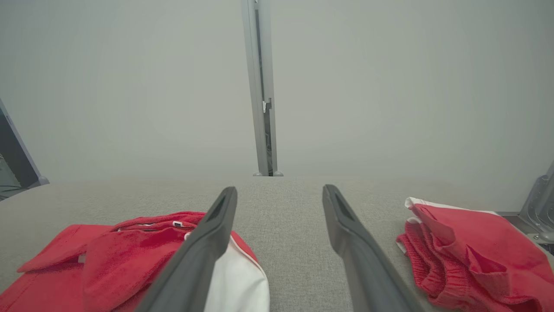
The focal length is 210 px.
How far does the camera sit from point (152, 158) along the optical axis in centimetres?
80.8

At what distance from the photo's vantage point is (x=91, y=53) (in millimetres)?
663

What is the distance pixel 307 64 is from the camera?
632 mm

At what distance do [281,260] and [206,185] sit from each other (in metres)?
0.260

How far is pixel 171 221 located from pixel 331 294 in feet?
0.608

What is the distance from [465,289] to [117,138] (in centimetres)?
99.7

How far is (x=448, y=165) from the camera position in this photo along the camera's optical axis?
2.337 ft

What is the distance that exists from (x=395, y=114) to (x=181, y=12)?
704mm

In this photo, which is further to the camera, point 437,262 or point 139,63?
point 139,63

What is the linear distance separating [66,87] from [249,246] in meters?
0.914

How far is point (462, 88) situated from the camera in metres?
0.609

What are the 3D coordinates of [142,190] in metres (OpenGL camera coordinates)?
(-0.284, -0.035, -0.448)

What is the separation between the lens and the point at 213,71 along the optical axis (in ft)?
2.173

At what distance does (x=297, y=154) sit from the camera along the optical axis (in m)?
0.759

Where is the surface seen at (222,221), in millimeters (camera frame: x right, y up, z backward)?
(-21, -19, -84)

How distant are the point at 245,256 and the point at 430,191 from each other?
0.377 meters

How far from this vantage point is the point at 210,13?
0.596 m

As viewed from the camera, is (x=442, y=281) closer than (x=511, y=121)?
Yes

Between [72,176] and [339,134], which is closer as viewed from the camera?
[339,134]

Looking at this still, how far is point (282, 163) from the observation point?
30.73 inches

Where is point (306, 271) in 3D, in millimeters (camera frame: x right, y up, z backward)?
(34, -112, -246)

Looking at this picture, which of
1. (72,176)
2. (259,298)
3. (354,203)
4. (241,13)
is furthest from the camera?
(72,176)

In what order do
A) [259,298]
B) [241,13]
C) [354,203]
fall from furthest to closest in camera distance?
1. [241,13]
2. [354,203]
3. [259,298]
